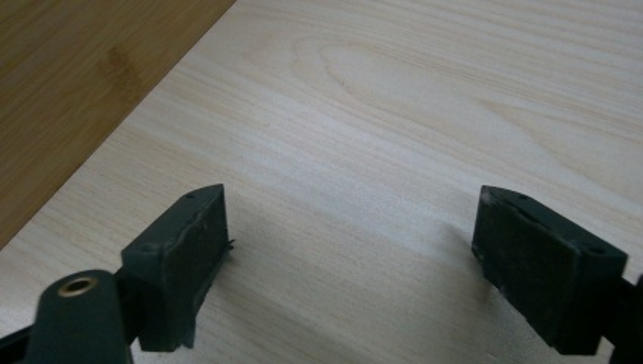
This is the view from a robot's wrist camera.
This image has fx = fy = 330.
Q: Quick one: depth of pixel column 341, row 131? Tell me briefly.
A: 12.4 cm or so.
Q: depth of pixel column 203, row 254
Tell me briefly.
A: Depth: 7.5 cm.
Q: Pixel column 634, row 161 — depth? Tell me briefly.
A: Depth: 11.6 cm.
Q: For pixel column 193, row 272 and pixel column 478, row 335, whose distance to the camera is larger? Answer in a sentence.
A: Pixel column 478, row 335 lies farther out.
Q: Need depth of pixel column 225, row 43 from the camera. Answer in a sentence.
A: That's 14.7 cm.
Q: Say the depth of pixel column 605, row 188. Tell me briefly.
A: Close to 11.1 cm.
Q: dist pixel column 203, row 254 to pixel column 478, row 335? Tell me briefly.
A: Roughly 7.7 cm.
